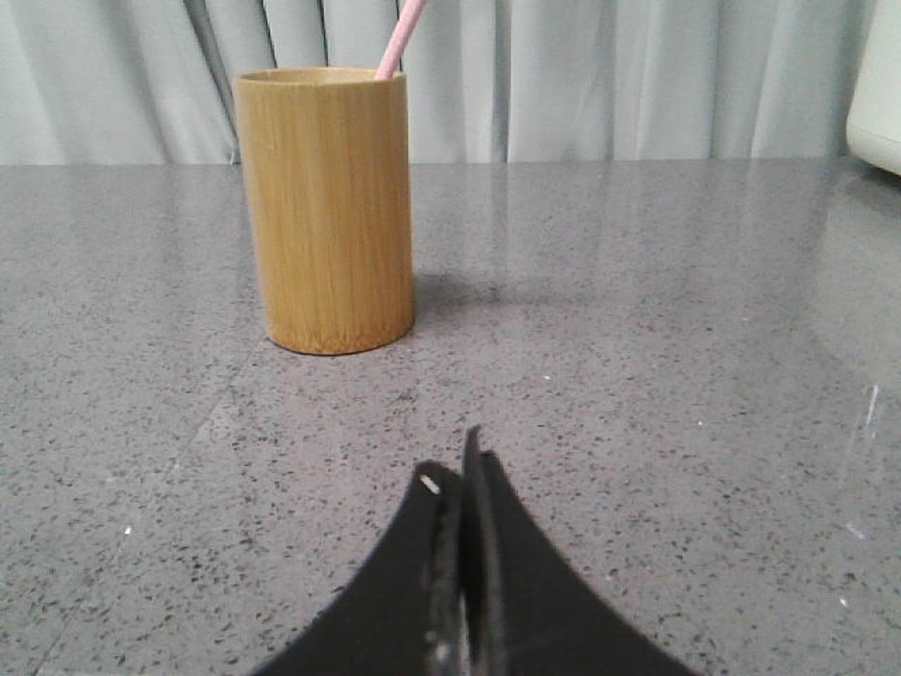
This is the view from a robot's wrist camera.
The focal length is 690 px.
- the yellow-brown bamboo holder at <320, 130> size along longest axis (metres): 0.15
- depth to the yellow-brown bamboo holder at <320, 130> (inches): 12
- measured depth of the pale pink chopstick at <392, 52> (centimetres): 31
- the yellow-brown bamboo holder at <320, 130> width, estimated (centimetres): 7
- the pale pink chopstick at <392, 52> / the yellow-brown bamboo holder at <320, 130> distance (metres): 0.05
